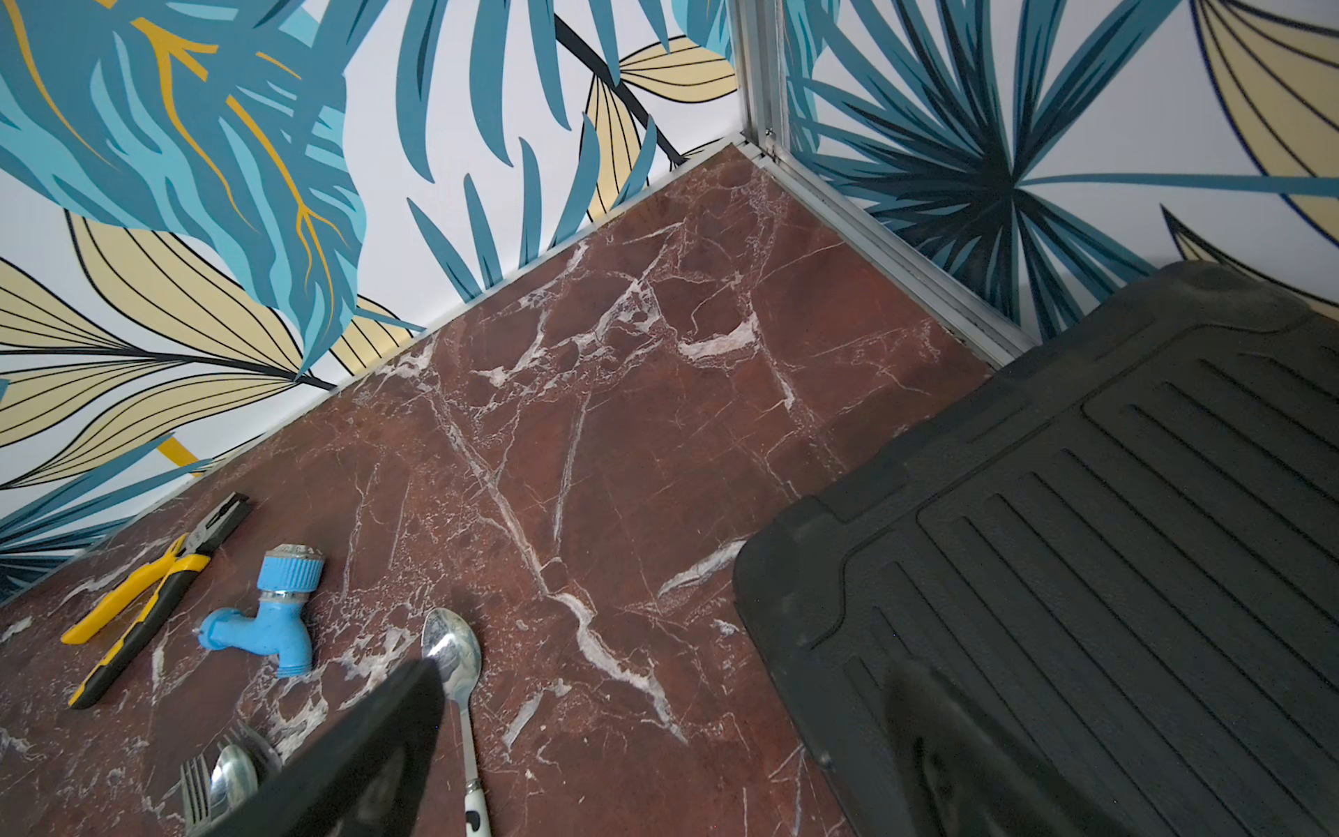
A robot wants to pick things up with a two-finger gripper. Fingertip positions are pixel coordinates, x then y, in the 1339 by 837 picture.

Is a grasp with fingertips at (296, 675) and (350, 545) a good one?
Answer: No

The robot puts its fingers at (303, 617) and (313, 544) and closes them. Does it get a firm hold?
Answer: No

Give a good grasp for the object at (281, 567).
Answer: [[250, 669], [304, 542]]

